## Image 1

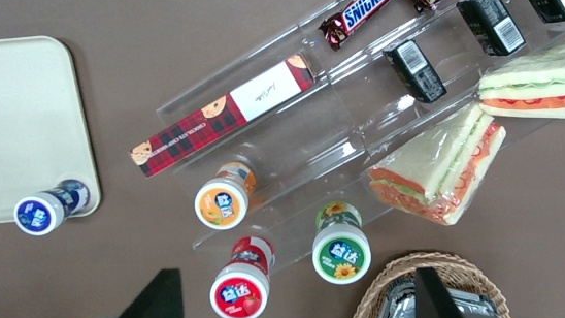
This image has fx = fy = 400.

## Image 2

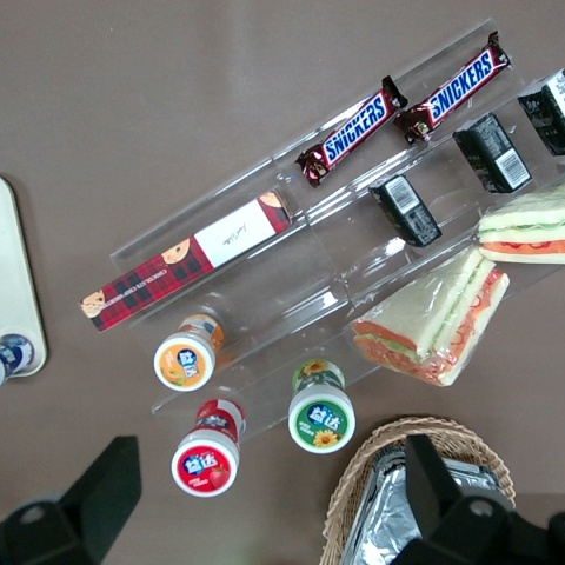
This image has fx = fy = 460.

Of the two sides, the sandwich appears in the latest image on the right.
